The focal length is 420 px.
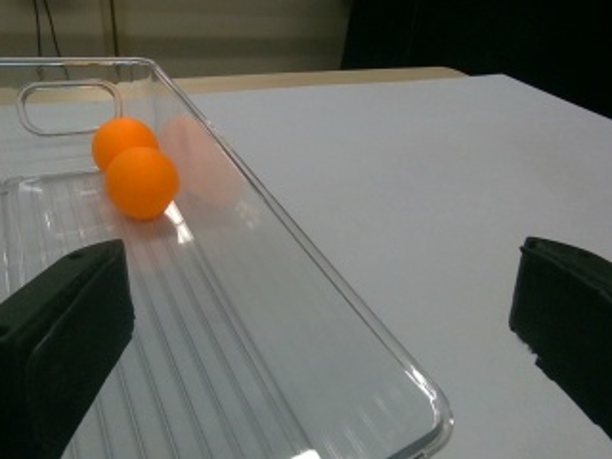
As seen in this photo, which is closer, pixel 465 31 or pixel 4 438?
pixel 4 438

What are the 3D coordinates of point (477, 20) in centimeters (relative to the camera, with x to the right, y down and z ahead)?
(45.0, -55.2, 111.8)

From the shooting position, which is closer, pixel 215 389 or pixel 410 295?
pixel 215 389

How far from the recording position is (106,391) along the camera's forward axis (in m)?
0.159

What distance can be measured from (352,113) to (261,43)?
132.5 centimetres

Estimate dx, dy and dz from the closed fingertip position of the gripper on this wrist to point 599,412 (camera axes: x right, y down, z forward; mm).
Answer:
(45, 22, -44)

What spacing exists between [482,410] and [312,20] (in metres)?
1.729

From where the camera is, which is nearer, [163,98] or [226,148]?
[226,148]

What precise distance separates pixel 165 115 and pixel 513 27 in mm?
1082

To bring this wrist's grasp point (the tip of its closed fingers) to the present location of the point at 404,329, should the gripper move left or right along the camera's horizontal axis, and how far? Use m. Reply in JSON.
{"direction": "right", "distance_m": 0.047}

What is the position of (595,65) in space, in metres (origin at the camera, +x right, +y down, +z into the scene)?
(0.622, -0.352, 0.929)

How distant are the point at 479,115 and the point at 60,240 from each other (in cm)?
45.2

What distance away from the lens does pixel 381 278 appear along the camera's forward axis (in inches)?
9.47

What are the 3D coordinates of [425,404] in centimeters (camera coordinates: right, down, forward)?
(3.1, 4.6, 11.2)

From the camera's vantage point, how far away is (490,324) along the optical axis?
0.228 m

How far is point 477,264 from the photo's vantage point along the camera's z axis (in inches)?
10.50

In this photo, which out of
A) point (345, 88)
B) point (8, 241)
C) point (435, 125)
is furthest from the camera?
point (345, 88)

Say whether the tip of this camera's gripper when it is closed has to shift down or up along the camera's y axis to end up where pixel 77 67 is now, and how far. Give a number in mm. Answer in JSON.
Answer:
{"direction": "up", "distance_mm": 102}

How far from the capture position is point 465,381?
19.6 centimetres

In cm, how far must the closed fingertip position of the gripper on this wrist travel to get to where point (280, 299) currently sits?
10.5

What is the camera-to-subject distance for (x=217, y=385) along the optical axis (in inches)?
6.69

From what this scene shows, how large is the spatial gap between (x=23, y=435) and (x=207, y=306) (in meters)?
0.145

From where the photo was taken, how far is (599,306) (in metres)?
0.067

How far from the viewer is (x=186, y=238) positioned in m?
0.237

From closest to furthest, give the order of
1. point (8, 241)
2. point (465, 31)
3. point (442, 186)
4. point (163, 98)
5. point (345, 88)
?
point (8, 241) < point (163, 98) < point (442, 186) < point (345, 88) < point (465, 31)

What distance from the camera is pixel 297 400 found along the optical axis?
0.171m
